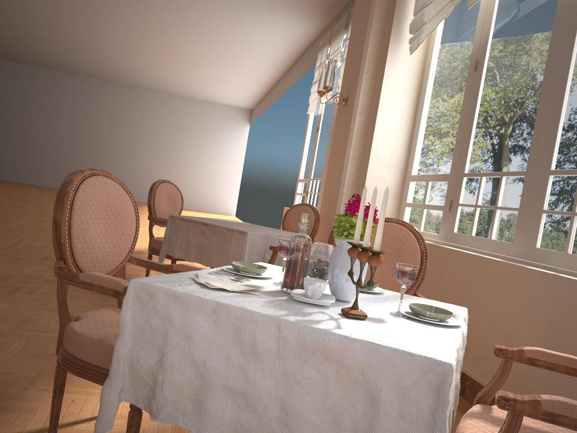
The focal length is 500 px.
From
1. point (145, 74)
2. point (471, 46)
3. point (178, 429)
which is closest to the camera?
point (178, 429)

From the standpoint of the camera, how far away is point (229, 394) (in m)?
1.13

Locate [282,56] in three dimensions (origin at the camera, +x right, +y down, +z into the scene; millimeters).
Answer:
(-129, -3625, 10922)

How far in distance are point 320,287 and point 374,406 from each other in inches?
14.4

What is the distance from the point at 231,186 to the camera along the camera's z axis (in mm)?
18598

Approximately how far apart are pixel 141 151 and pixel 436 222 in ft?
51.5

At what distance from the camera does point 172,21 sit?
9785 mm

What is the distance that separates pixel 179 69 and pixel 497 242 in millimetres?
12486

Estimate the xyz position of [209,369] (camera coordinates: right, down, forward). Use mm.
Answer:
(-180, 332, 1134)

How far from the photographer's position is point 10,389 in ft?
6.58

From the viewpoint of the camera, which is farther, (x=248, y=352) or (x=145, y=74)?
(x=145, y=74)

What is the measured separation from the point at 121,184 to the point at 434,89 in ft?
9.88

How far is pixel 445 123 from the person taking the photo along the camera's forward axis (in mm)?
3827

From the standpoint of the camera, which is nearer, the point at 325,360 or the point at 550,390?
the point at 325,360

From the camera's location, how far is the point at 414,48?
13.4ft

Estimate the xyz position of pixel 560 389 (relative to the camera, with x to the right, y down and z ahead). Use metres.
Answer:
(1.17, 0.72, 2.14)

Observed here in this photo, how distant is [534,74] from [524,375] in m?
1.69

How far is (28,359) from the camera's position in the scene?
2.34 metres

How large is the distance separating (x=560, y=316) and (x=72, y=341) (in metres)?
1.98

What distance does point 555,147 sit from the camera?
8.59 feet

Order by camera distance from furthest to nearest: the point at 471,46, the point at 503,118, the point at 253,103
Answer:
the point at 253,103
the point at 471,46
the point at 503,118

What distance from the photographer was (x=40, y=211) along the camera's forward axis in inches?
356

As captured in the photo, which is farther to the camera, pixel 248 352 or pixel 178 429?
pixel 178 429
